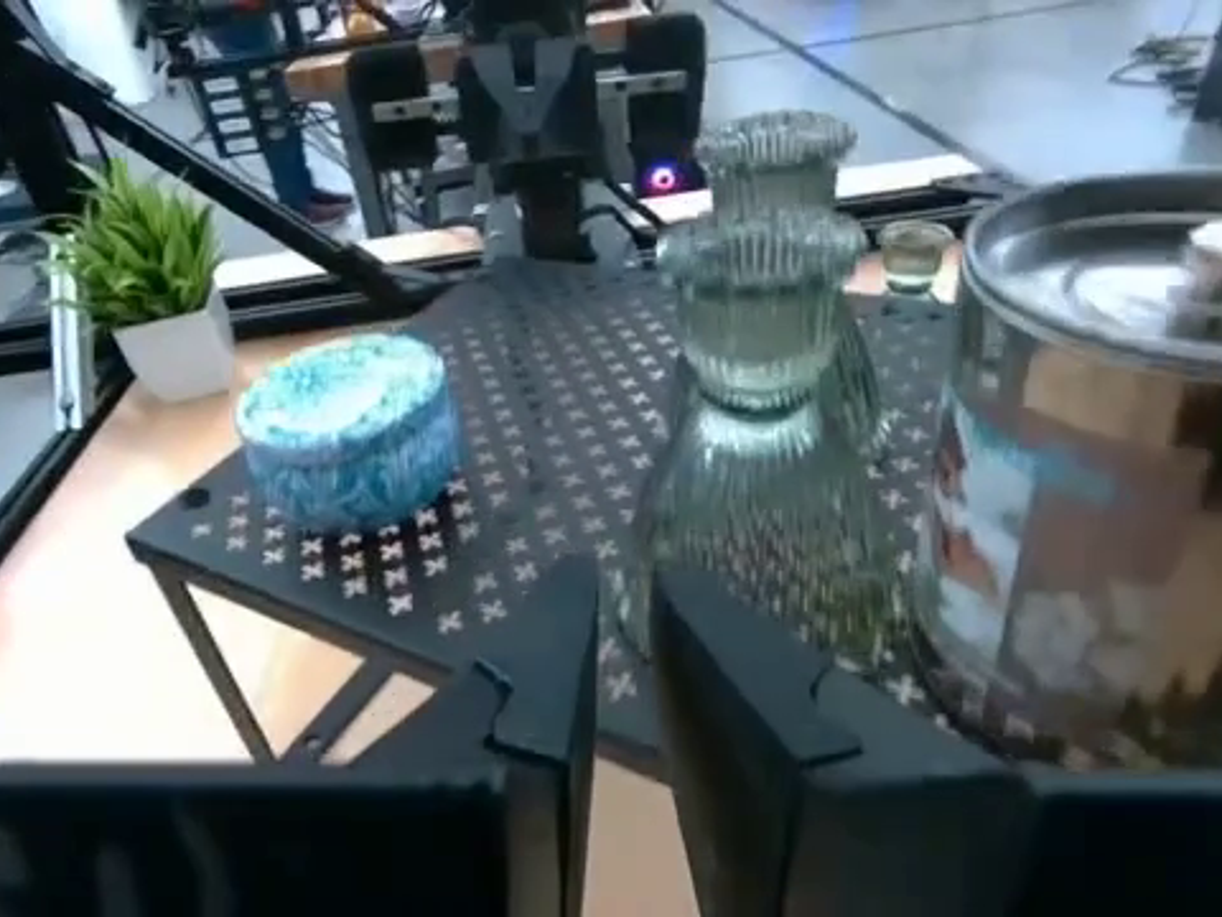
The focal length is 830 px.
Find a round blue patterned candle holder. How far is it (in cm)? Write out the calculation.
Pixel: (347, 416)
Opposite edges: (247, 463), (453, 408)
Apparent size = √((453 - 247)² + (463 - 408)²) = 213 px
Physical size ≈ 5.8 cm
Distance = focal length × physical size / apparent size = 830 × 5.8 / 213 = 22.6 cm
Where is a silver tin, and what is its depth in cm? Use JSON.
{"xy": [1146, 584], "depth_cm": 12.3}
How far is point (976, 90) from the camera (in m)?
3.53
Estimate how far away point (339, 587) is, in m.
0.22
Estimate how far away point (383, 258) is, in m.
0.73
